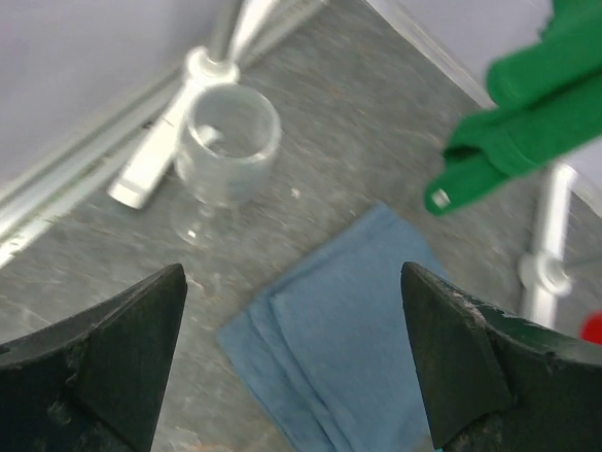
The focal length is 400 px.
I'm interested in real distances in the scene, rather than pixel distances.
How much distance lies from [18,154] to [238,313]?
26.0 centimetres

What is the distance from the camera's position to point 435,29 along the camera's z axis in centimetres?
58.3

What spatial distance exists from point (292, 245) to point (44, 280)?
0.232 metres

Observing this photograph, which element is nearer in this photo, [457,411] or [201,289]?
[457,411]

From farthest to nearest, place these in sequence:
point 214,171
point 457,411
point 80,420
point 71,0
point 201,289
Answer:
point 201,289 → point 71,0 → point 214,171 → point 457,411 → point 80,420

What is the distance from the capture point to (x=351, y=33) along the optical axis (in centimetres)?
56.3

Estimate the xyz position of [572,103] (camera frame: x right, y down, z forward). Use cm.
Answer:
(17.7, -8.0, 25.9)

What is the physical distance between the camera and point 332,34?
55.1 cm

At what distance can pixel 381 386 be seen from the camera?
390 millimetres

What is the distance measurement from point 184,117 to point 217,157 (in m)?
0.037

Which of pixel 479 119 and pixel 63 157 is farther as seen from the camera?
pixel 63 157

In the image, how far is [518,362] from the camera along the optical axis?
7.2 cm

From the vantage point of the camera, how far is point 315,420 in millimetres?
367

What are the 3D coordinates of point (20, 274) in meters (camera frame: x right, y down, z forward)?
(-0.241, 0.042, 0.340)

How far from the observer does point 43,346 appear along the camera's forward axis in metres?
0.078

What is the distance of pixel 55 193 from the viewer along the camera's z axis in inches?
14.89

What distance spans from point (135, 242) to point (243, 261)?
10.5cm
